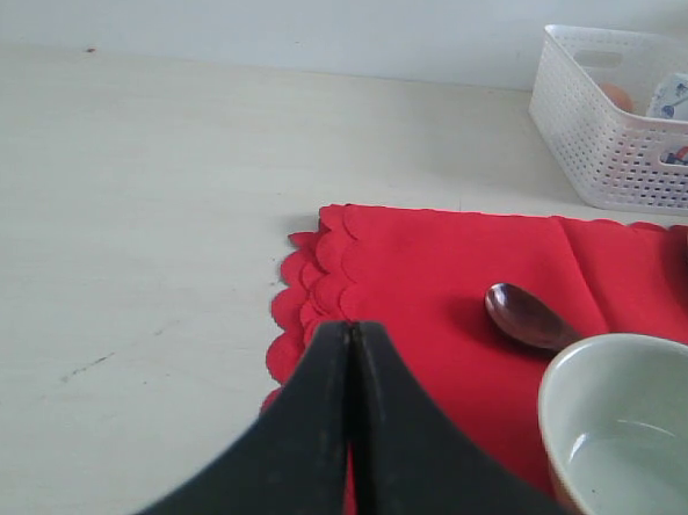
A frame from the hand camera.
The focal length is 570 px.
Prompt: How distant is the basket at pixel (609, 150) from the gripper fingertips? Tell me briefly.
Response: The basket sits 40.4cm from the gripper's fingertips.

